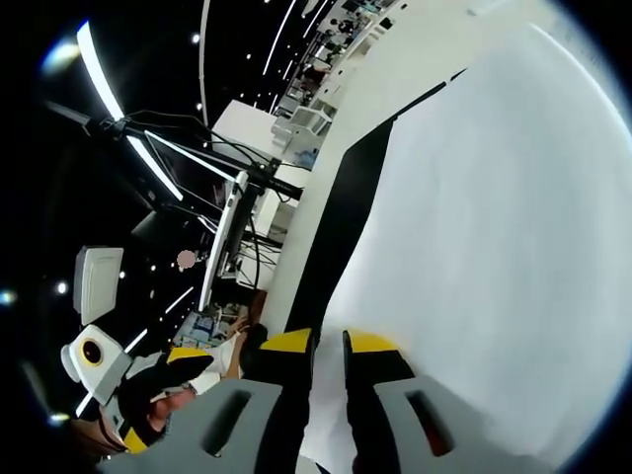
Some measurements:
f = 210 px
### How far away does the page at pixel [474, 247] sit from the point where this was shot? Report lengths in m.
0.07m

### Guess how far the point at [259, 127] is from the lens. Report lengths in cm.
374cm

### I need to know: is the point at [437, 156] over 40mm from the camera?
yes

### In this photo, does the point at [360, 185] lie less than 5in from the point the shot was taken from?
no

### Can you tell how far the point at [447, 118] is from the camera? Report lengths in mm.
102mm

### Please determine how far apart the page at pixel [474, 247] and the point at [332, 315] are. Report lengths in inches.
4in

